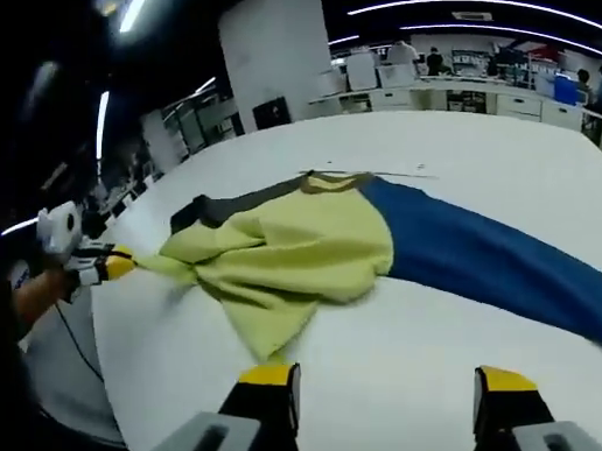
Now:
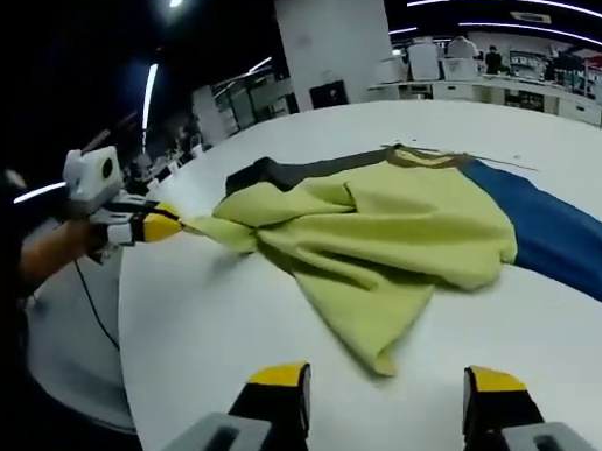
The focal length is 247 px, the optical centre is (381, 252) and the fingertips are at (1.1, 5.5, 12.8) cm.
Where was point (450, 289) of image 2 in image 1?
[331, 304]
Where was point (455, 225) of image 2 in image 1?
[339, 247]
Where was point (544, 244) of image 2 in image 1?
[422, 253]
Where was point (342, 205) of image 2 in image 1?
[257, 238]
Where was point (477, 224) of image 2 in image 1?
[359, 243]
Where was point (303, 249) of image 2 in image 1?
[224, 282]
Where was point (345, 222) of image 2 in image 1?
[255, 254]
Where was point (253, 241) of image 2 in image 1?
[192, 275]
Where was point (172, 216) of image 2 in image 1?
[126, 255]
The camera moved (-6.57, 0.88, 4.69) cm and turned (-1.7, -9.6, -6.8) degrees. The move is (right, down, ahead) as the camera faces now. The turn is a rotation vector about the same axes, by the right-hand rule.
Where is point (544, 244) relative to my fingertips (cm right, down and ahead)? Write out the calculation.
Same point in image 1: (422, 253)
Lens distortion: too large to triangulate
Depth ≈ 18.1 cm
Right of the camera ≈ 14.1 cm
Down from the camera ≈ -0.8 cm
From the fingertips = (right, down, depth) - fingertips = (14.1, -0.8, 18.1) - (1.1, 5.5, 12.8) = (13.0, -6.3, 5.3) cm
Is that point where the fingertips would close? no
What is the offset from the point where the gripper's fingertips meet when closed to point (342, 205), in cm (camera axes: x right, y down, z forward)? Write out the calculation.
Same point in image 1: (257, 238)
Lens distortion: too large to triangulate
Depth ≈ 27.4 cm
Right of the camera ≈ -4.5 cm
Down from the camera ≈ -5.4 cm
From the fingertips = (right, down, depth) - fingertips = (-4.5, -5.4, 27.4) - (1.1, 5.5, 12.8) = (-5.6, -10.9, 14.6) cm
Is that point where the fingertips would close? no
